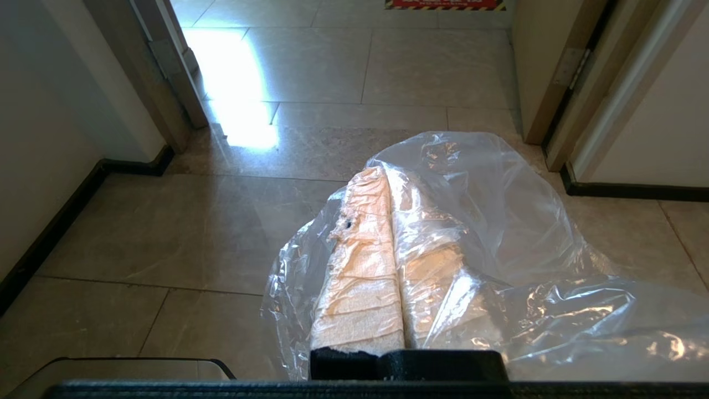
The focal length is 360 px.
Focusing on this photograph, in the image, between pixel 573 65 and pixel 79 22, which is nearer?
pixel 79 22

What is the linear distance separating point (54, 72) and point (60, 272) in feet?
1.595

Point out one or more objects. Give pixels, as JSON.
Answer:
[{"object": "trash bag", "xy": [498, 231]}]

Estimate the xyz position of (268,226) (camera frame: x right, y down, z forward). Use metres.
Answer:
(-0.226, 0.067, 0.950)

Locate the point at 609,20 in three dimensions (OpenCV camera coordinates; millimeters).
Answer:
(570, -403, 786)

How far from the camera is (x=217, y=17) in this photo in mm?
1828

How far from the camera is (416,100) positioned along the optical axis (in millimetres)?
1293

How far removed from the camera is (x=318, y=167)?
1084 mm

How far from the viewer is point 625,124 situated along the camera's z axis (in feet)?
2.650

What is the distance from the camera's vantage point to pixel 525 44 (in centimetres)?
125.6

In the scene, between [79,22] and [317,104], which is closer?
[79,22]

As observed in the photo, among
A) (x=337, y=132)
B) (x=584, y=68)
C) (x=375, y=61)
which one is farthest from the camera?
(x=375, y=61)

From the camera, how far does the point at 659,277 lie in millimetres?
815

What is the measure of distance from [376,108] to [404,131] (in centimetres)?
15.8

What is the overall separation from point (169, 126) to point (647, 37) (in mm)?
1206

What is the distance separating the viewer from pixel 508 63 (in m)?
1.440

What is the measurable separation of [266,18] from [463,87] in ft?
3.572

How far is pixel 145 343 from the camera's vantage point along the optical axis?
763 millimetres
